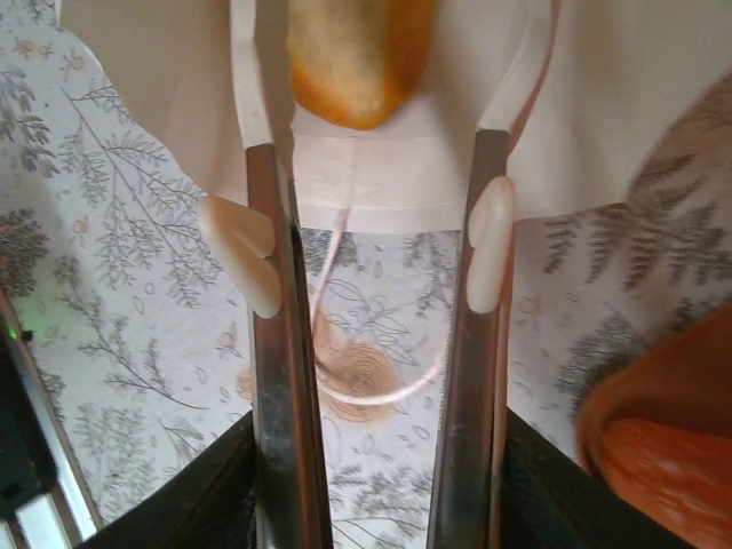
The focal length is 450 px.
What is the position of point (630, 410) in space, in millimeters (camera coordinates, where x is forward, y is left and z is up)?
(199, -119, -59)

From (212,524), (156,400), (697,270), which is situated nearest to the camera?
(212,524)

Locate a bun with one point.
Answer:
(355, 57)

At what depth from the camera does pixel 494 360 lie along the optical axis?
7.6cm

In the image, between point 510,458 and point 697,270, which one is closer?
point 510,458

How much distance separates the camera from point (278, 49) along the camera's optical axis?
10.6 centimetres

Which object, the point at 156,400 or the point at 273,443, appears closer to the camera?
the point at 273,443

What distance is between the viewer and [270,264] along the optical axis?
0.270ft

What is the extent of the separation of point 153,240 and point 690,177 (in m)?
0.286

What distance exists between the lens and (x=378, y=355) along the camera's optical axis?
0.228m

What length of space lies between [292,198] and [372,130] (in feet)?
0.529

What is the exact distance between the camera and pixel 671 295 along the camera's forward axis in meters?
0.210

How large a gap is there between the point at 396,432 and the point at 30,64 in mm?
323

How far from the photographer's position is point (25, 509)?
24.3cm

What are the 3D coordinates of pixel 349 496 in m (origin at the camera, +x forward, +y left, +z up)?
(0.221, 0.009, -0.109)

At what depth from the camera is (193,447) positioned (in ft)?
0.777

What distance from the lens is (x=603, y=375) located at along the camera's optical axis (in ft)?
0.691

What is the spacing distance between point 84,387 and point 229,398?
89mm
